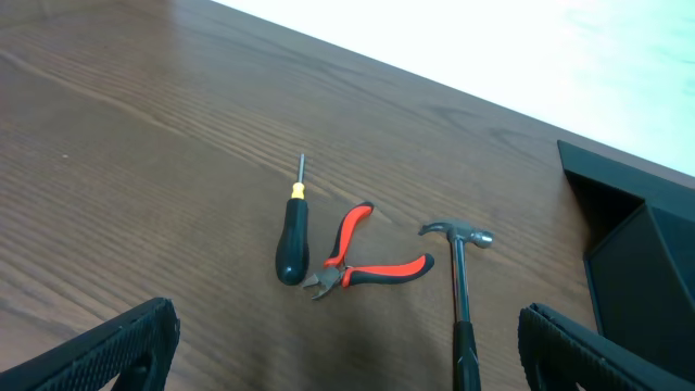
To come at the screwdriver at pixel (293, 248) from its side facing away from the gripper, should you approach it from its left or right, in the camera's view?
Left.

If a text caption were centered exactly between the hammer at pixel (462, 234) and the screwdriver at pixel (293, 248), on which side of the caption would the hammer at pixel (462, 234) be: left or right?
Right.

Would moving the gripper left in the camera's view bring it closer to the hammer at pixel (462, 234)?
No.

